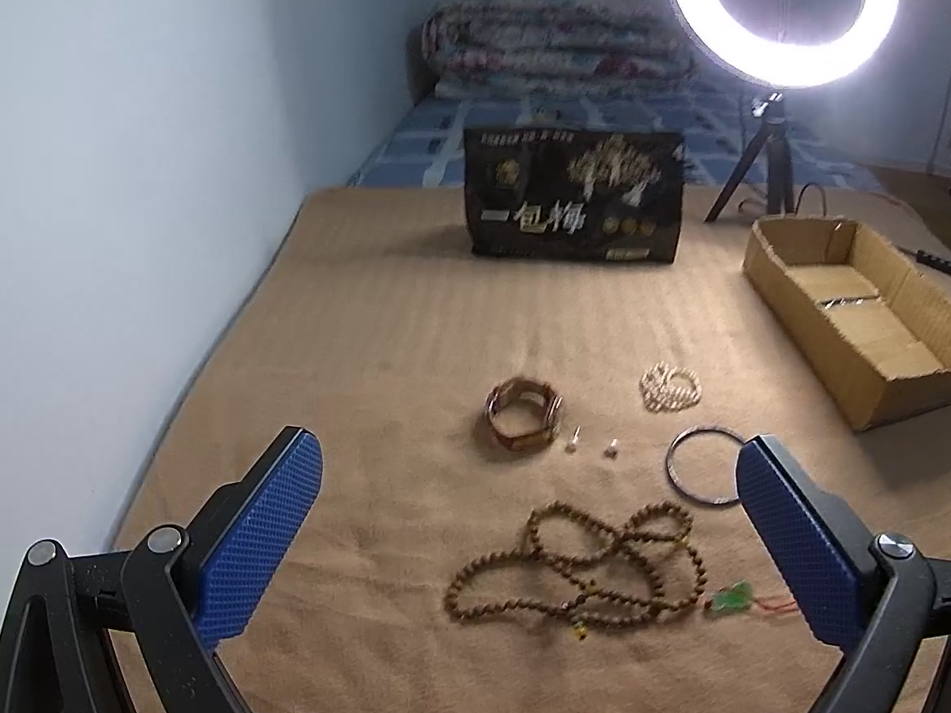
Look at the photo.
nearest pick (the brown watch at (519, 390), the black snack bag at (542, 191))	The brown watch
the black snack bag at (542, 191) real width	0.141 m
approx. length of the black snack bag at (542, 191)	0.233 m
